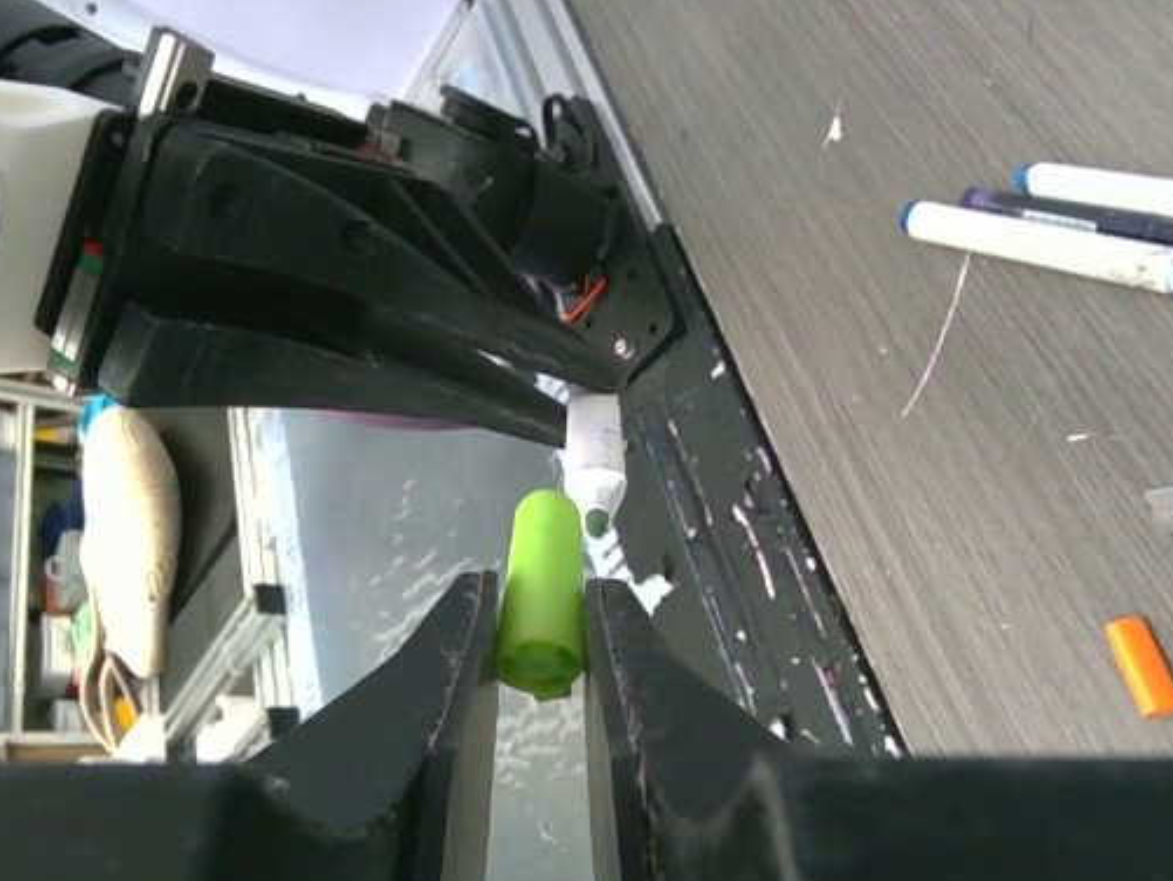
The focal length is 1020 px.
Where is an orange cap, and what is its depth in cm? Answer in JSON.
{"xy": [1132, 643], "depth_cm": 31.9}
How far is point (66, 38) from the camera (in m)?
0.248
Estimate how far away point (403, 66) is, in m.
0.812
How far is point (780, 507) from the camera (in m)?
0.453
